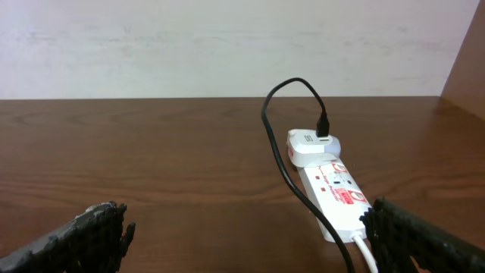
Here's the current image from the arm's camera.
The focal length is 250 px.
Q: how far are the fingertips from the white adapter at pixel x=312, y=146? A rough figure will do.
0.26 meters away.
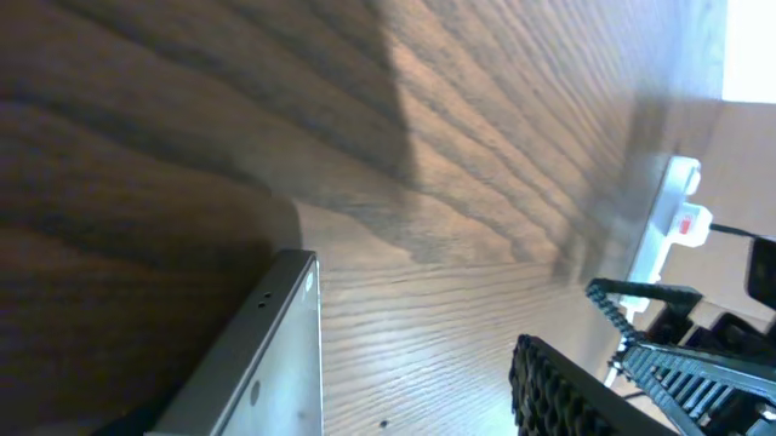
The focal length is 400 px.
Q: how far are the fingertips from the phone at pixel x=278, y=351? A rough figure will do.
0.03 meters away.
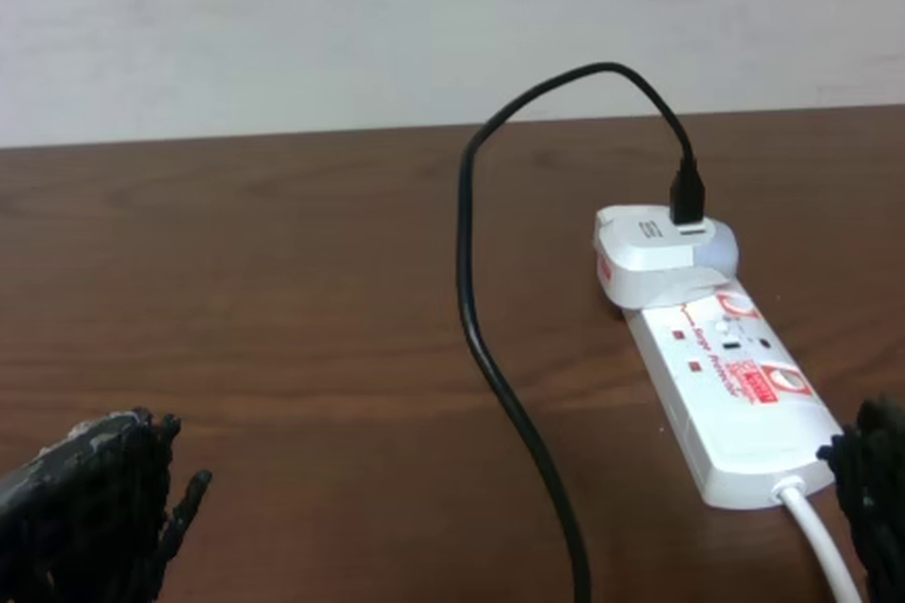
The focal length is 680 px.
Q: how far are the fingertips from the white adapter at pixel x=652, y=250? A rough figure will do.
0.26 meters away.
